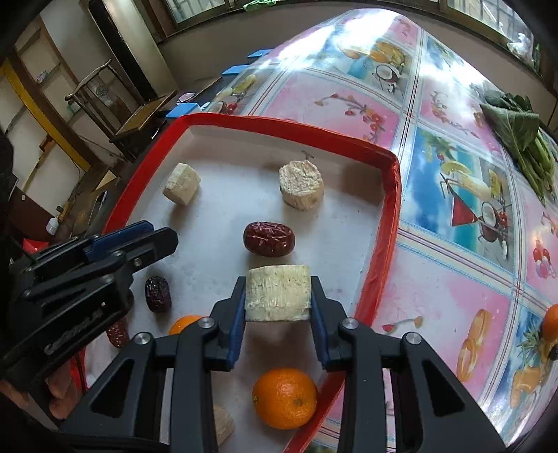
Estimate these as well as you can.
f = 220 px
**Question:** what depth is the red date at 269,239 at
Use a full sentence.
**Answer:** The z-distance from the camera to the red date at 269,239 is 12.6 cm.

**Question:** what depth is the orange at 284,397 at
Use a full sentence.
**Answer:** The z-distance from the camera to the orange at 284,397 is 7.6 cm.

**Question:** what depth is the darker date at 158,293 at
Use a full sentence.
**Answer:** The z-distance from the camera to the darker date at 158,293 is 12.6 cm.

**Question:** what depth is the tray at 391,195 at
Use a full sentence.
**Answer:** The z-distance from the camera to the tray at 391,195 is 12.3 cm.

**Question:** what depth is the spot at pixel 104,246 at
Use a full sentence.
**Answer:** The z-distance from the camera to the spot at pixel 104,246 is 11.3 cm.

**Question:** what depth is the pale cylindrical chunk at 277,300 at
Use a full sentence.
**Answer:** The z-distance from the camera to the pale cylindrical chunk at 277,300 is 9.4 cm.

